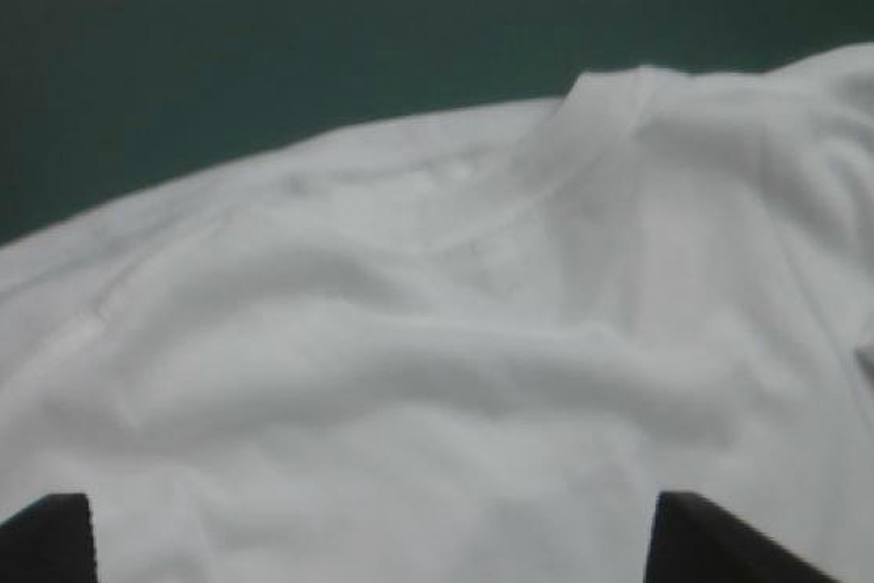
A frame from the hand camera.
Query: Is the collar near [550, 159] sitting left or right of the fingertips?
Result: right
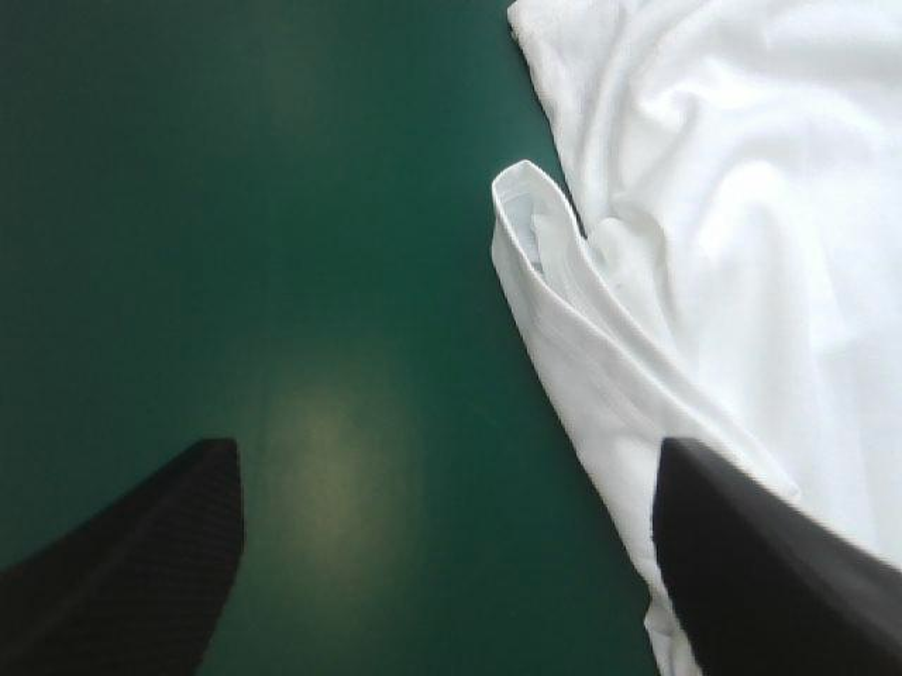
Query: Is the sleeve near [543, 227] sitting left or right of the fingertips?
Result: right
